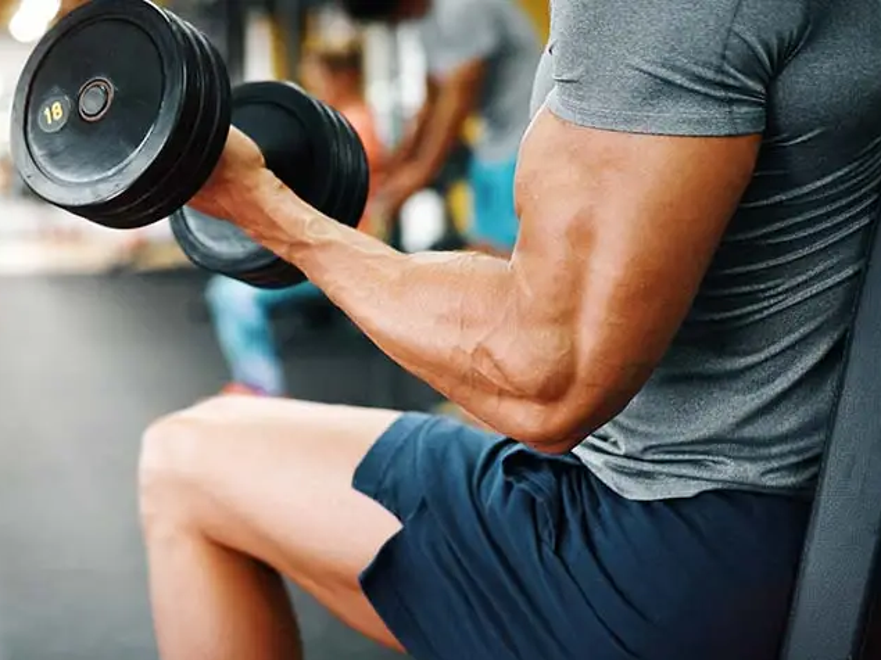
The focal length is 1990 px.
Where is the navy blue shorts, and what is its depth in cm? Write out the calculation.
Position in the image: (576, 573)
Edge pixels: (355, 483), (781, 628)
Apparent size = sqrt((781 - 355)**2 + (628 - 483)**2) = 450 px
Real size ~ 41.0 cm
Depth = focal length * real size / apparent size = 1990 * 41.0 / 450 = 181.3 cm
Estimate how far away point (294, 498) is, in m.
1.97
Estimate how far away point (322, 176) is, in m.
2.12
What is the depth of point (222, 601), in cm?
203.7
